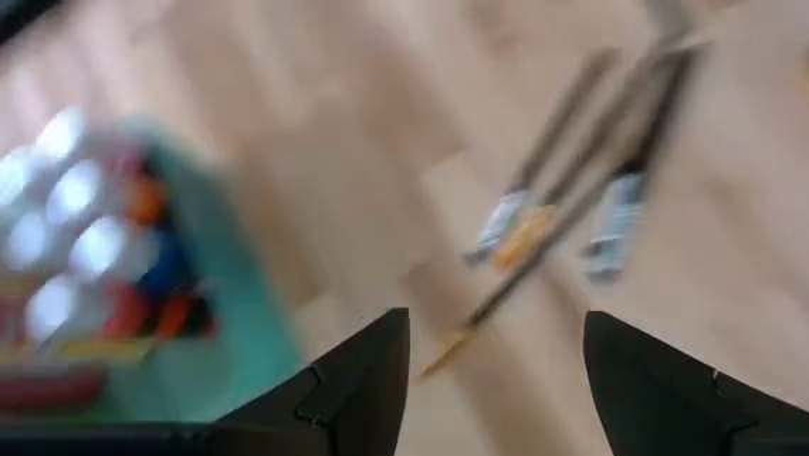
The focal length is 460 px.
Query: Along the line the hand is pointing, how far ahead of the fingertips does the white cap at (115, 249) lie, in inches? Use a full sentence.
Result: Moving straight along its axis, the tool tip reaches the level of the white cap at (115, 249) after 4.5 inches.
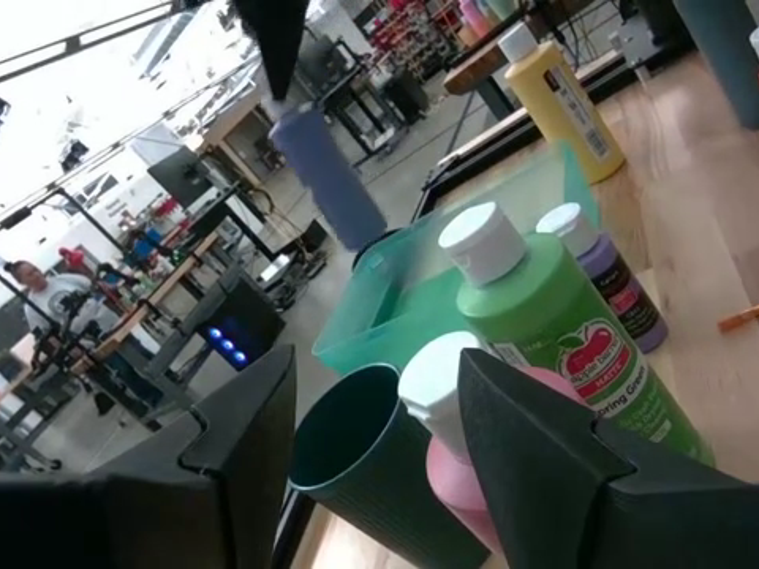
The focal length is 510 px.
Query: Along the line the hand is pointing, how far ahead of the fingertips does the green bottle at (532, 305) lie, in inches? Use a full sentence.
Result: Moving straight along its axis, the tool tip reaches the level of the green bottle at (532, 305) after 3.0 inches.
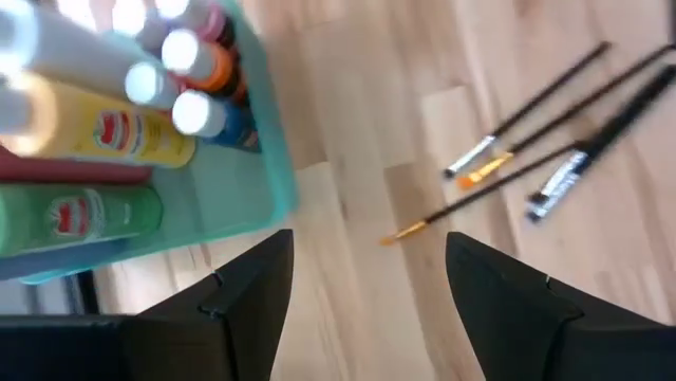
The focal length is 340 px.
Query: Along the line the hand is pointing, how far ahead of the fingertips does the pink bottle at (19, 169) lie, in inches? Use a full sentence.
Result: Moving straight along its axis, the tool tip reaches the level of the pink bottle at (19, 169) after 4.6 inches.
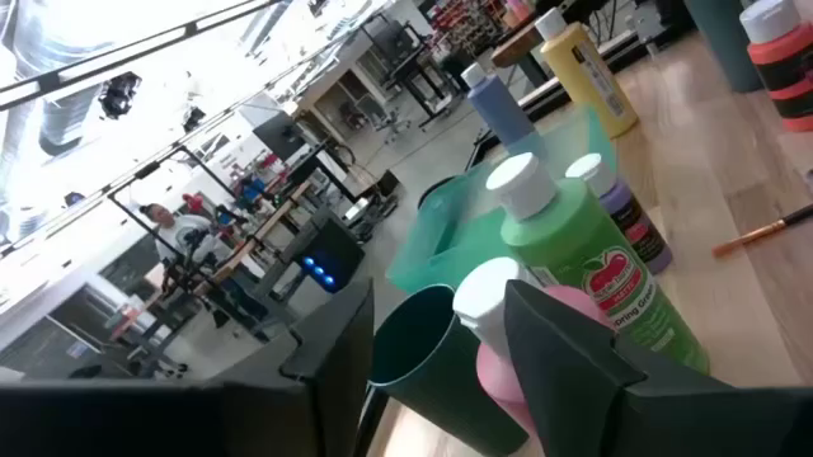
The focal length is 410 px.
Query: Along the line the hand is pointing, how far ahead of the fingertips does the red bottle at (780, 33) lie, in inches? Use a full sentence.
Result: Moving straight along its axis, the tool tip reaches the level of the red bottle at (780, 33) after 8.3 inches.
